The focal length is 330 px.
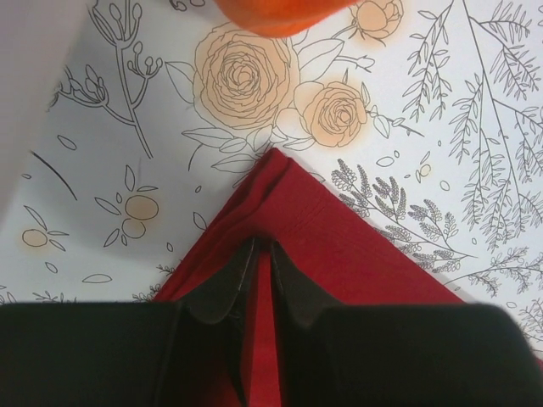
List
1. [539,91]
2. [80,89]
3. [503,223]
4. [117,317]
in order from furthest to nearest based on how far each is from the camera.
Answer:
[503,223], [539,91], [80,89], [117,317]

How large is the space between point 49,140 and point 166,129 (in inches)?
1.59

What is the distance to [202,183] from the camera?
0.447 feet

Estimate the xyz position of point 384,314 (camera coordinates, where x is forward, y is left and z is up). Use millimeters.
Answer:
(33, -12, -11)

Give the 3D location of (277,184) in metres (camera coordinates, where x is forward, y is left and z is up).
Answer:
(0.140, -0.005, 0.009)

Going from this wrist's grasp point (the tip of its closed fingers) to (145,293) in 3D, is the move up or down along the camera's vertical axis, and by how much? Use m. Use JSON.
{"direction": "down", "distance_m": 0.022}

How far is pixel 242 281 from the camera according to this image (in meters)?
0.097

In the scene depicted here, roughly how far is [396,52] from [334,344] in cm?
13.3

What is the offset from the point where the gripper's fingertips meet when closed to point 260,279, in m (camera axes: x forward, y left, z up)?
(0.011, 0.001, -0.017)

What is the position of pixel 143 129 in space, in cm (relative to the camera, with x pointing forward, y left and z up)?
(12.2, 4.5, 2.9)

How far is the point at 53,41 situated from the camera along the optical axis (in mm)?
105

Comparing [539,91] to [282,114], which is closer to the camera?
[282,114]

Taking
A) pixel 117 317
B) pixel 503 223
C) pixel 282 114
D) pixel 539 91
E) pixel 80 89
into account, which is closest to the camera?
pixel 117 317

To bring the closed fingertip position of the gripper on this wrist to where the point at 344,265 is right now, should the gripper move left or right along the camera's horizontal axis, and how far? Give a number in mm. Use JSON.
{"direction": "right", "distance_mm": 41}

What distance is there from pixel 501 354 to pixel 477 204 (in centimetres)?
17.5

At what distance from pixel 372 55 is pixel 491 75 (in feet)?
0.202

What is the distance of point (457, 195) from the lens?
0.563 ft

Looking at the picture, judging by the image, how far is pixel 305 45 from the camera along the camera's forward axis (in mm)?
124

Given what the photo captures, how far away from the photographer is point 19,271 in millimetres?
133

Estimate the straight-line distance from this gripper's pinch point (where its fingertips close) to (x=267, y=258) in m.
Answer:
0.008

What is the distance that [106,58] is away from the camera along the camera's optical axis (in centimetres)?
11.0

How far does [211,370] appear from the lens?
0.056 meters

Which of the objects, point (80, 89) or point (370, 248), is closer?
point (80, 89)

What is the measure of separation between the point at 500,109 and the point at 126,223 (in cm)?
17.7

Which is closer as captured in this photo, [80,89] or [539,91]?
[80,89]

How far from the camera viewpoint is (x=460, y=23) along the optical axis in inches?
5.28

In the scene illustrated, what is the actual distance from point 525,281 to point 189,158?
0.229 meters
